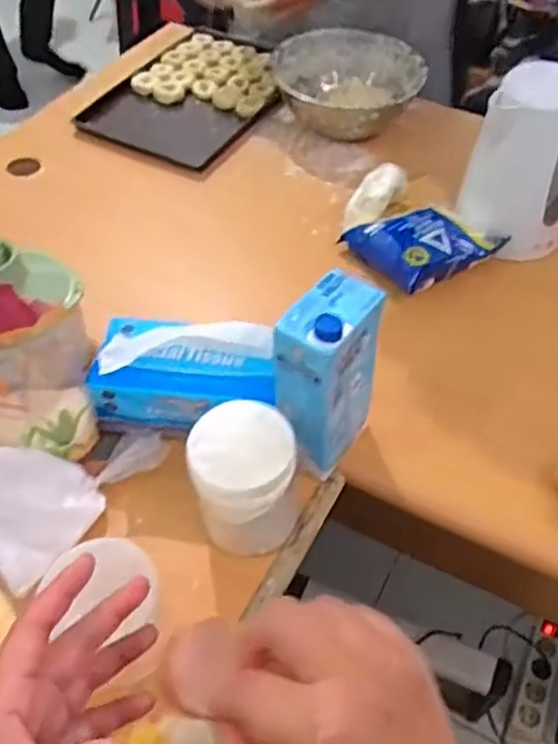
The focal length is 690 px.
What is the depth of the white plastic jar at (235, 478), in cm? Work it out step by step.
Edges: (241, 400), (241, 555)
True size ≈ 14.1 cm
Apparent size = 555 - 400 = 155 px
Distance from the camera = focal length · true size / apparent size = 690 · 14.1 / 155 = 62.8 cm
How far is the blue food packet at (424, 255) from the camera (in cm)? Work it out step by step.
Edges: (338, 242), (509, 237)
True size ≈ 22.3 cm
Apparent size = √((509 - 338)² + (242 - 237)²) = 171 px
Distance from the camera = focal length · true size / apparent size = 690 · 22.3 / 171 = 90.0 cm
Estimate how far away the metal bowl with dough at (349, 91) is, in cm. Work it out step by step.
Edges: (271, 72), (429, 72)
True size ≈ 25.3 cm
Apparent size = 429 - 271 = 158 px
Distance from the camera = focal length · true size / apparent size = 690 · 25.3 / 158 = 110.5 cm
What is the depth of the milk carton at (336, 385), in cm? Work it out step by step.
Edges: (343, 271), (315, 472)
True size ≈ 19.1 cm
Apparent size = √((343 - 315)² + (472 - 271)²) = 203 px
Distance from the camera = focal length · true size / apparent size = 690 · 19.1 / 203 = 64.9 cm
